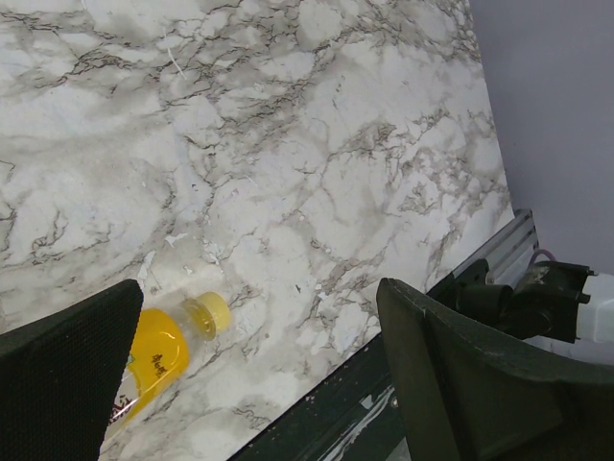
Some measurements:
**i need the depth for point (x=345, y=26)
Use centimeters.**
45.9

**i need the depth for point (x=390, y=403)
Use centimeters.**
45.8

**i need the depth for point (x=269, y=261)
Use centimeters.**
36.0

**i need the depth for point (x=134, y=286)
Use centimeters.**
14.2

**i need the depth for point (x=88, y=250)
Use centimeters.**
25.7

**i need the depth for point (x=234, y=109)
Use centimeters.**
34.6

